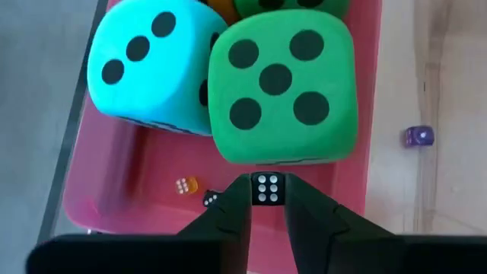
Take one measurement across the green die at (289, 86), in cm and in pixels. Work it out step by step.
True size ≈ 7.3 cm
Endpoints: (209, 90), (354, 84)
Size in the image = √((354 - 209)² + (90 - 84)²) = 145 px
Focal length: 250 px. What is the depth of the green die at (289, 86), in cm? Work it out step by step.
Distance from the camera = focal length · true size / size in the image = 250 · 7.3 / 145 = 12.6 cm
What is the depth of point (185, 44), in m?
0.140
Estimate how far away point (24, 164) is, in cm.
142.0
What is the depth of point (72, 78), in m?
1.436
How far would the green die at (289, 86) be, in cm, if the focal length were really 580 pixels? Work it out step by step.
Distance from the camera = focal length · true size / size in the image = 580 · 7.3 / 145 = 29.2 cm
